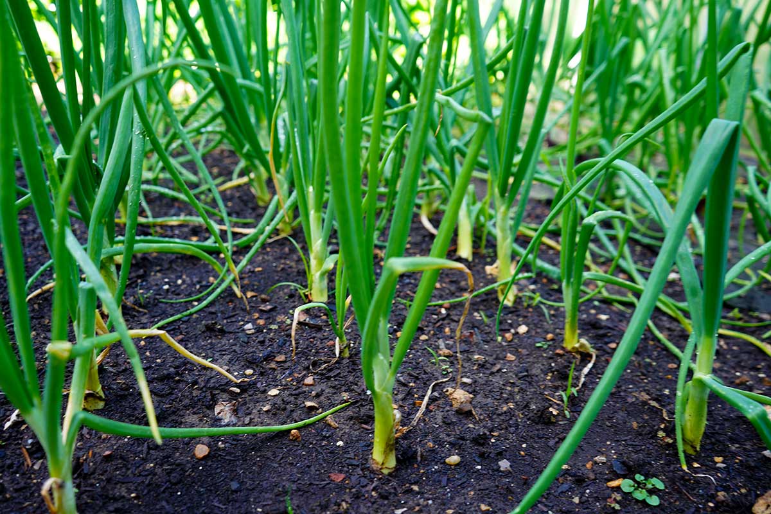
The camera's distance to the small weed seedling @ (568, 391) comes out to 72.9 centimetres.
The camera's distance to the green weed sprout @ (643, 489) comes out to 63.6 centimetres.
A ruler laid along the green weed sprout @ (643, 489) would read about 3.1 centimetres.
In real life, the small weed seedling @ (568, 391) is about 4.9 centimetres long.
